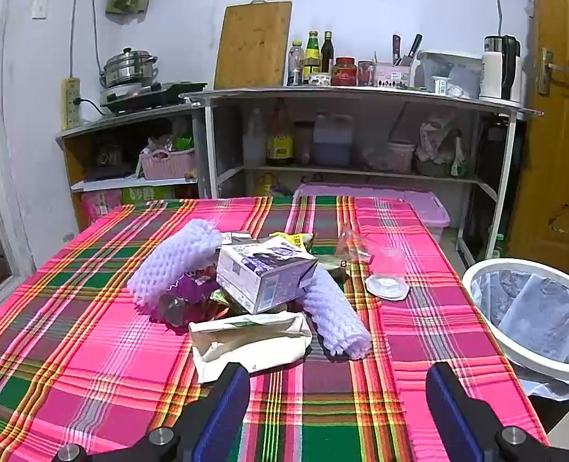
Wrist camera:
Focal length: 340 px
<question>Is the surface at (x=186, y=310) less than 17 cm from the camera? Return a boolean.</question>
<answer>false</answer>
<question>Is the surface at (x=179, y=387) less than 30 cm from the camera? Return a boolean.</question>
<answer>true</answer>
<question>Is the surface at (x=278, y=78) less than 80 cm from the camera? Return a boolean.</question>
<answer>false</answer>
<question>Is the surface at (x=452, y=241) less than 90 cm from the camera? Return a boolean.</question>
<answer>false</answer>
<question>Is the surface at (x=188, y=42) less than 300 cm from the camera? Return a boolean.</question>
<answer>true</answer>
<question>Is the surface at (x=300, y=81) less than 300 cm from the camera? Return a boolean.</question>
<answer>true</answer>
